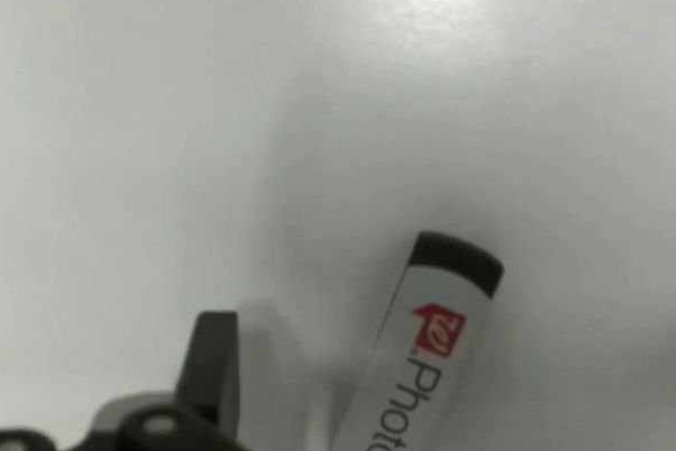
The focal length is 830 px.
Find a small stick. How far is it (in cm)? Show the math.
Pixel: (412, 362)
Opposite edges: (371, 353), (455, 389)
Apparent size = √((455 - 371)² + (389 - 353)²) = 91 px
Actual size ≈ 1.8 cm
Depth = focal length · actual size / apparent size = 830 · 1.8 / 91 = 16.4 cm
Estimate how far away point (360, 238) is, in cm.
17.6
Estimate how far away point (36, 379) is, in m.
0.199
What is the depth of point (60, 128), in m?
0.185
